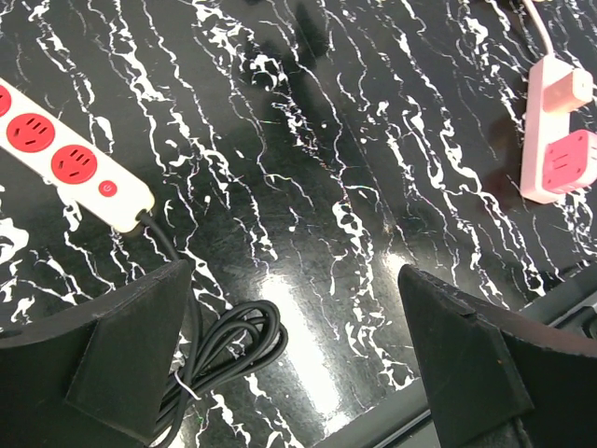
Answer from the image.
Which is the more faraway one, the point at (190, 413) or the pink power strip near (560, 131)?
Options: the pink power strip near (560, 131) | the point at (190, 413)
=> the pink power strip near (560, 131)
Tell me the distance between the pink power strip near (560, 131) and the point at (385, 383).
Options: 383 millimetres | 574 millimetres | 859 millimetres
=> 383 millimetres
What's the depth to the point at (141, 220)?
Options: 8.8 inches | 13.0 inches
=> 13.0 inches
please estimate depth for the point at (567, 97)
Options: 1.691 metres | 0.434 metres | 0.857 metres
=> 0.434 metres
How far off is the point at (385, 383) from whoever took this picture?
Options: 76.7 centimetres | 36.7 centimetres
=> 36.7 centimetres
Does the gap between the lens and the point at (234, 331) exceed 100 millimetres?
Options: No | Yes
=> Yes
